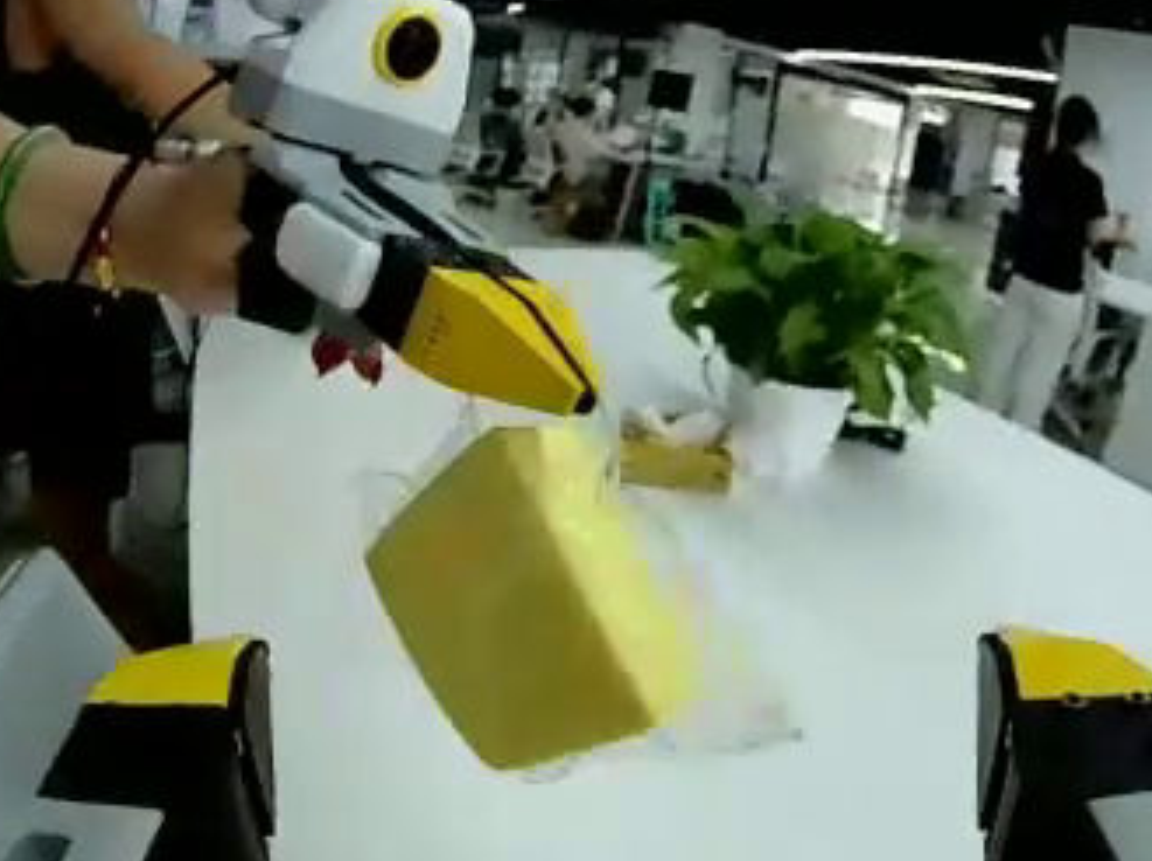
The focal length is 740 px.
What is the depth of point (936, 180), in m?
5.528
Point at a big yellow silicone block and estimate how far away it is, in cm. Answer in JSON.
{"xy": [523, 596], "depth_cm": 17.2}
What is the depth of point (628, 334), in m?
1.378
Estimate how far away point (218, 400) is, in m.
0.864
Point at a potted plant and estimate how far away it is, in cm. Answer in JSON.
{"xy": [824, 316], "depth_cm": 77.5}
